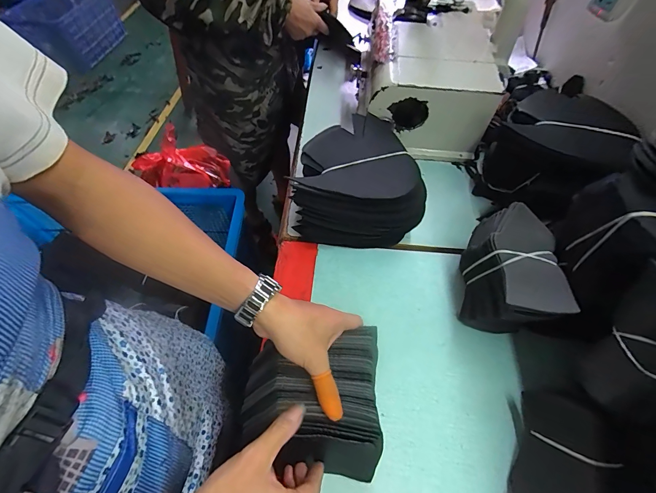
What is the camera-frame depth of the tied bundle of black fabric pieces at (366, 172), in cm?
53.0
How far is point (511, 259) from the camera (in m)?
0.380
